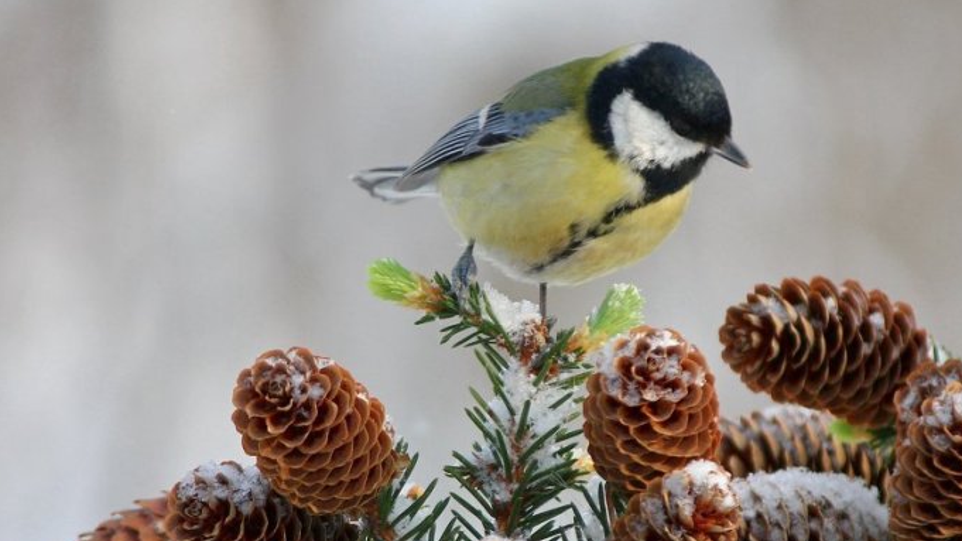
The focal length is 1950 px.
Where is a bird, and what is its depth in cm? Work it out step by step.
Position in the image: (575, 164)
Edge pixels: (380, 198), (728, 105)
Size in the image = √((728 − 380)² + (198 − 105)²) = 360 px
Actual size ≈ 10.1 cm
Distance = focal length × actual size / size in the image = 1950 × 10.1 / 360 = 54.7 cm
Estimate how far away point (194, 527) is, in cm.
33.3
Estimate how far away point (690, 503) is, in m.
0.331
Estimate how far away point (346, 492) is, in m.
0.336
